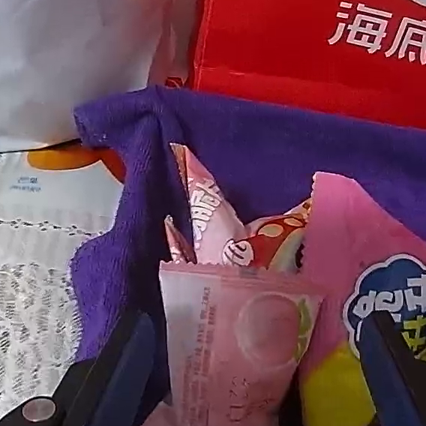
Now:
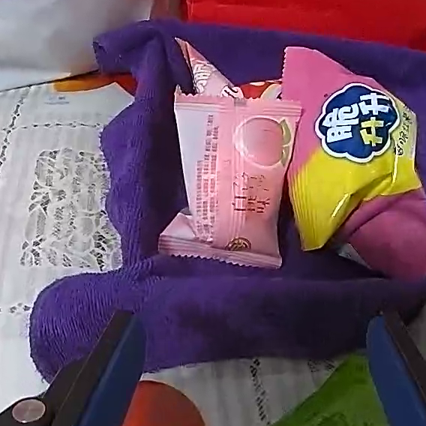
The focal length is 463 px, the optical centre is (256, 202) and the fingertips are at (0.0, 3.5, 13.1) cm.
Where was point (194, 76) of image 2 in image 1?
[191, 210]
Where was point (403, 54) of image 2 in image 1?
out of view
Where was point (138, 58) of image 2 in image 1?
[128, 139]
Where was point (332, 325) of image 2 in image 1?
out of view
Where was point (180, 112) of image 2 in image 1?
[167, 280]
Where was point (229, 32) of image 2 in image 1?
[245, 113]
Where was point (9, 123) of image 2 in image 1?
out of view
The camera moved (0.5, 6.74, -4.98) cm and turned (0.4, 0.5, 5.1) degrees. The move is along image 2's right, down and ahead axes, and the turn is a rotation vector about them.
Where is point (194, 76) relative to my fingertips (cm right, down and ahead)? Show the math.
In image 1: (191, 210)
Lens distortion: small
Without the rotation = (191, 210) rotated by (-0.4, -0.5, -5.1) degrees = (188, 219)
Disparity in y = 219 - 76 = 143 px
Pixels from centre = 219 - 202 = 17 px
Depth = (focal length * move down - pixels from centre * move ahead) / disparity = (463 * 6.74 - 17 * (-4.98)) / 143 = (3120.62 - (-84.66)) / 143 = 3205.28 / 143 = 22.4 cm
Right of the camera: about -3.1 cm
Down from the camera: about -6.3 cm
Offset = (right, down, depth) - fingertips = (-3.1, -6.3, 22.4) - (0.0, 3.5, 13.1) = (-3.1, -9.8, 9.3) cm
Between the fingers? no
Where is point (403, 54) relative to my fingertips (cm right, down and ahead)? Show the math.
In image 1: out of view, so can't triangulate
Depth by eye: about 32.3 cm
Right of the camera: about 11.1 cm
Down from the camera: about -11.1 cm
Offset = (right, down, depth) - fingertips = (11.1, -11.1, 32.3) - (0.0, 3.5, 13.1) = (11.1, -14.6, 19.2) cm
Between the fingers? no
